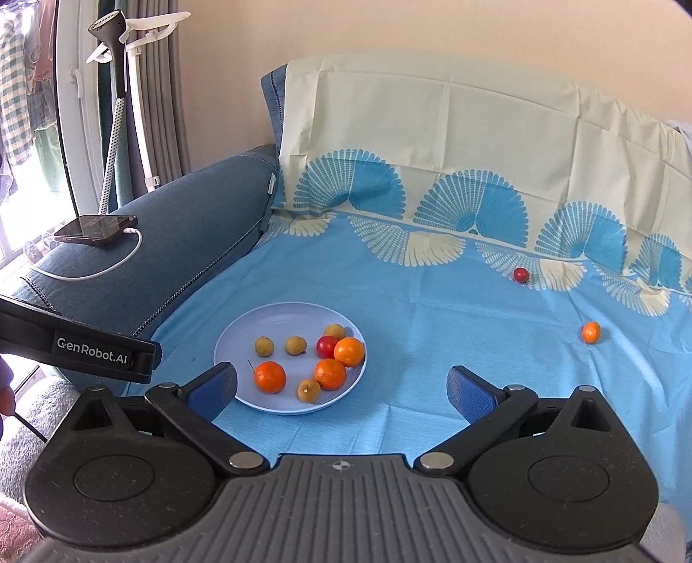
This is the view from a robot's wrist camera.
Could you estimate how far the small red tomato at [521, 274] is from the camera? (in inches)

Approximately 22.5 inches.

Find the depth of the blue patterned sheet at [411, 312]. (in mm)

Looks like 518 millimeters.

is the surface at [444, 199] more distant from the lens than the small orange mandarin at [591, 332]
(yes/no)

yes

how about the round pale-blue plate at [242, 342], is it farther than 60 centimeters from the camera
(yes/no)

no

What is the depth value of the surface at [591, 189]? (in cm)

Close to 57.8 centimeters.

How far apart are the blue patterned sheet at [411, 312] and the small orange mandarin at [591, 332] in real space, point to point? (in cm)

About 32.5 centimeters, straight-line.

